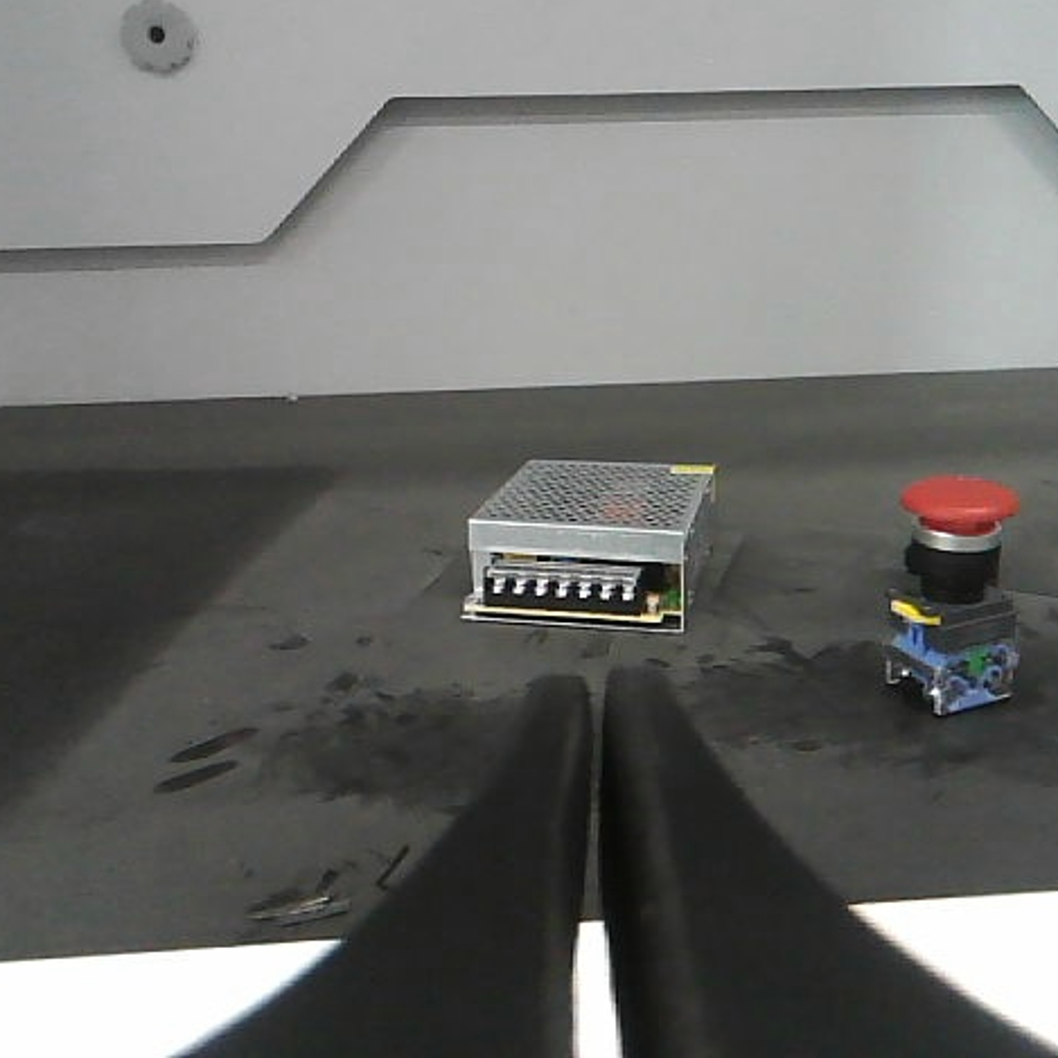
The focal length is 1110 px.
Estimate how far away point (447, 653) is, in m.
0.450
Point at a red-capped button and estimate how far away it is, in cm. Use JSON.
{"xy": [950, 504], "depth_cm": 38.0}
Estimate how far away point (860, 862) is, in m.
0.311
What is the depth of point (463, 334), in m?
0.964
